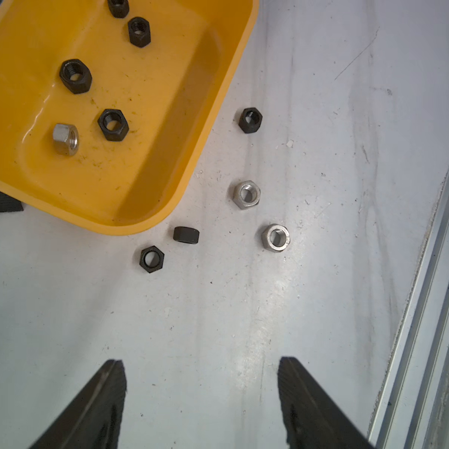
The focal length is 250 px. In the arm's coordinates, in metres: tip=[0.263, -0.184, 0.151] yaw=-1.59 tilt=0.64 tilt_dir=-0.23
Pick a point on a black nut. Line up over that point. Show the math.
Black nut: at (76, 75)
Going straight down, the gripper lands at: (168, 308)
Offset right in the picture ~ -0.087 m
Offset up in the picture ~ 0.197 m
Picture right, in the arm's axes = (cos(yaw), sin(yaw)) = (cos(-1.59), sin(-1.59)) = (-0.019, -1.000)
Picture up, in the arm's axes = (-sin(yaw), cos(yaw)) = (1.000, -0.019)
Move = offset right * picture right + offset up * picture up = -0.087 * (-0.019, -1.000) + 0.197 * (1.000, -0.019) = (0.199, 0.083) m
Goal = tip + move = (0.263, -0.184) + (0.199, 0.083) = (0.462, -0.101) m
Distance to move = sqrt(0.199**2 + 0.083**2) = 0.216 m
Lined up already (within 0.02 m)? 0.216 >= 0.02, so no
